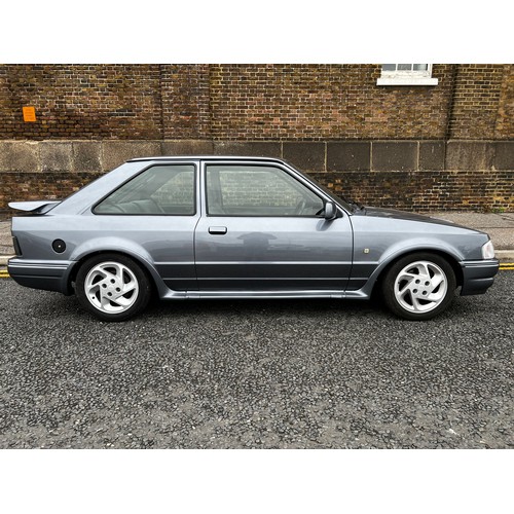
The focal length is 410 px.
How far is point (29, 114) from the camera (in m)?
8.574
